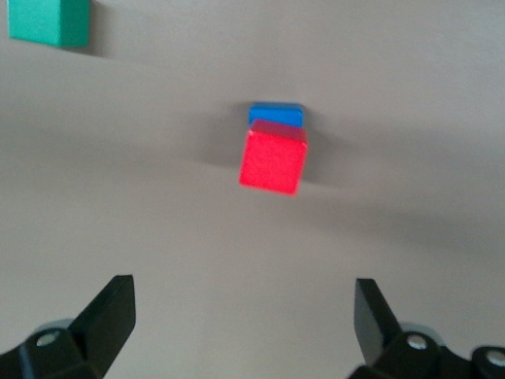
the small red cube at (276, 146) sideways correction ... Right 1.4 centimetres.
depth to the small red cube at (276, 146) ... 29.9 centimetres.
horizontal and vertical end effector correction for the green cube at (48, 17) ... Left 18.7 centimetres / up 15.7 centimetres.
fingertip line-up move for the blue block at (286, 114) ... Right 2.5 centimetres / up 7.1 centimetres.
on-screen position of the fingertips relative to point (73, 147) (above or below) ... Below.
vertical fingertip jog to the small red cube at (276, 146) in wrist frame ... Up 4.7 centimetres.
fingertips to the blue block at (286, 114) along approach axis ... 19.4 centimetres.
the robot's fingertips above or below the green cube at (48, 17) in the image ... Below.
